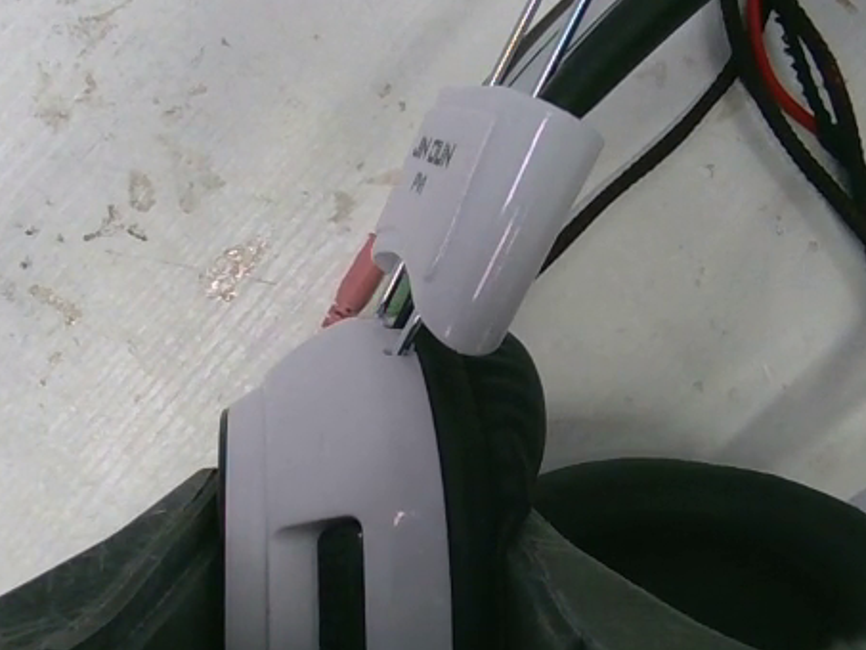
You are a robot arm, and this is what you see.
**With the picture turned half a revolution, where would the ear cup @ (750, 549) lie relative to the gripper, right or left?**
left

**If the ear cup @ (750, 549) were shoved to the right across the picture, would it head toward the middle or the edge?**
the edge

